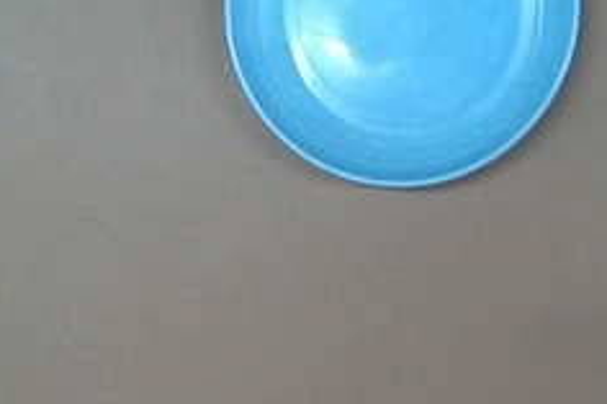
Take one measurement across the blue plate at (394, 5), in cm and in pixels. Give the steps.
Real size ≈ 19.9 cm
Opposite edges: (227, 5), (579, 5)
Size in pixels = 579 − 227 = 352 px
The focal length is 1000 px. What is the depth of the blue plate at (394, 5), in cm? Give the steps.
Distance from the camera = focal length × real size / size in pixels = 1000 × 19.9 / 352 = 56.5 cm
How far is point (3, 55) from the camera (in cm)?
59.7
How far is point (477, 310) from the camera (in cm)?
60.9
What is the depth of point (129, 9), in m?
0.589
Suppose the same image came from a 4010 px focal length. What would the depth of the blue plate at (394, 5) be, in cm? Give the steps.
Distance from the camera = focal length × real size / size in pixels = 4010 × 19.9 / 352 = 226.7 cm
